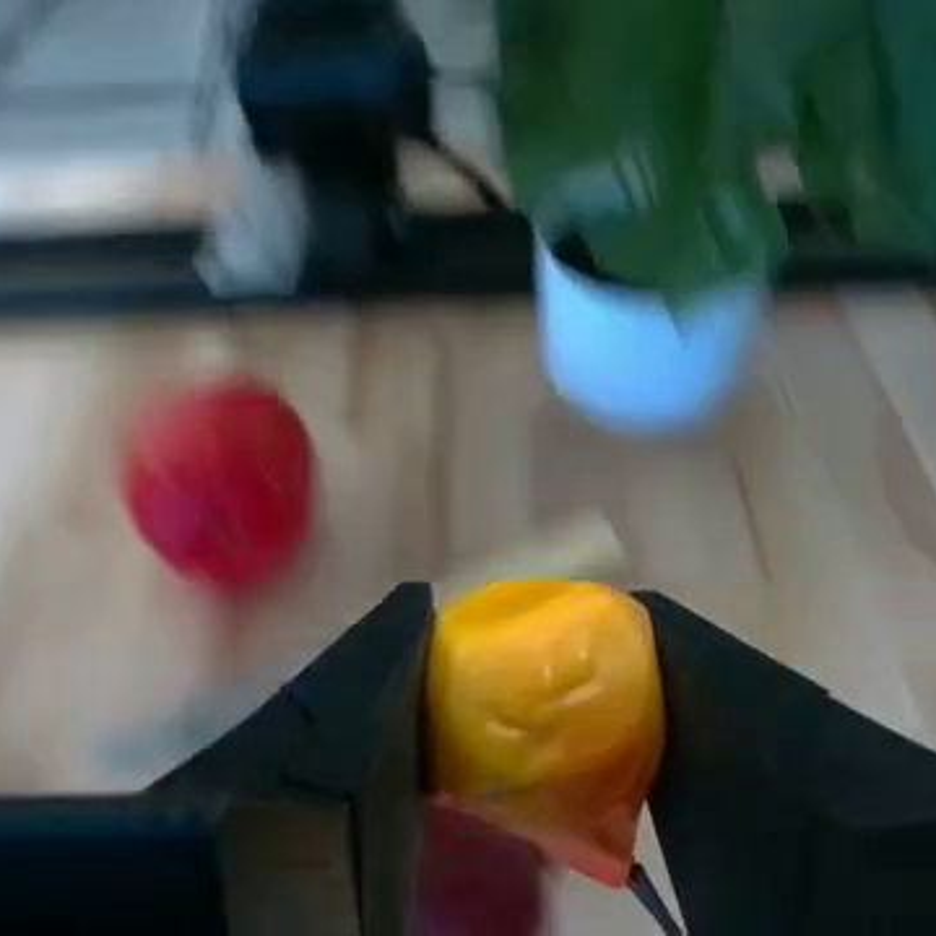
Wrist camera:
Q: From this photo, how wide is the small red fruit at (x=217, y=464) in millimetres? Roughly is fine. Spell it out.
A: seventy millimetres
